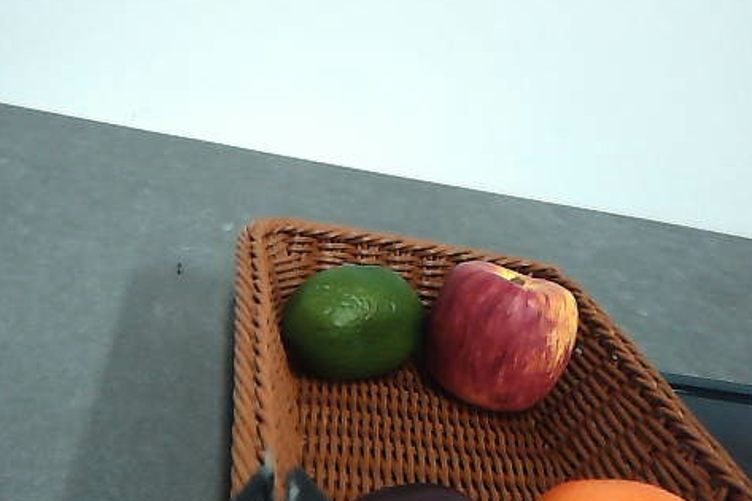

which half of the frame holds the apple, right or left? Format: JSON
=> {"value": "right"}
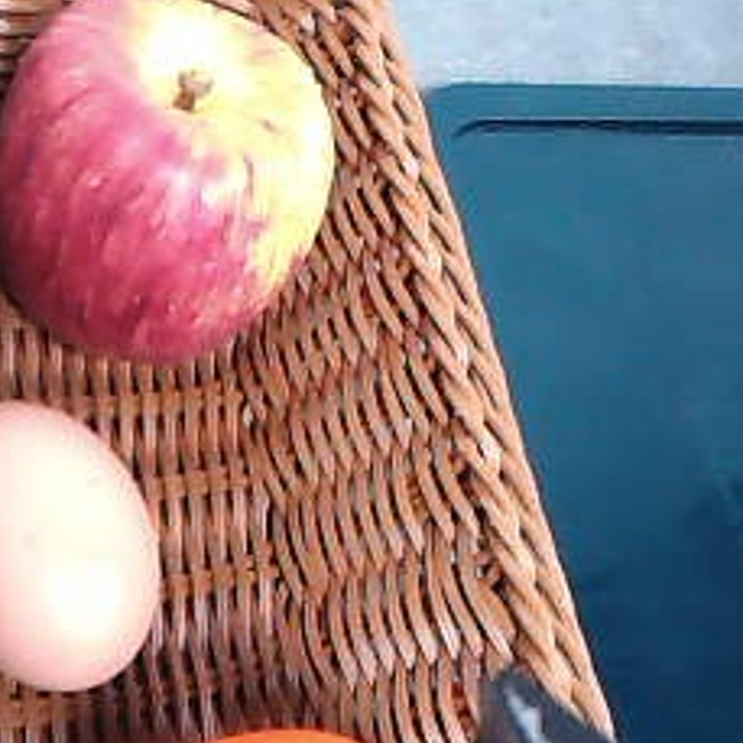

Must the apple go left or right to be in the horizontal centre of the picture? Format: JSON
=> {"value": "right"}
